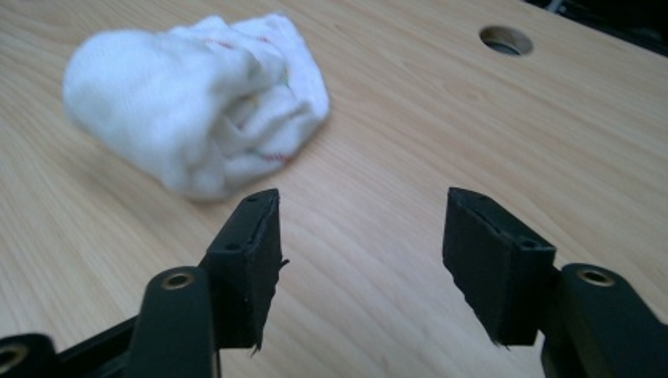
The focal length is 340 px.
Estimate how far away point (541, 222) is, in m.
0.201
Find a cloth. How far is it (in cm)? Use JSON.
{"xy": [196, 111], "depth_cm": 16.9}
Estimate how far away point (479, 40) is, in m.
0.310
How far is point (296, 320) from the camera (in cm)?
16.0
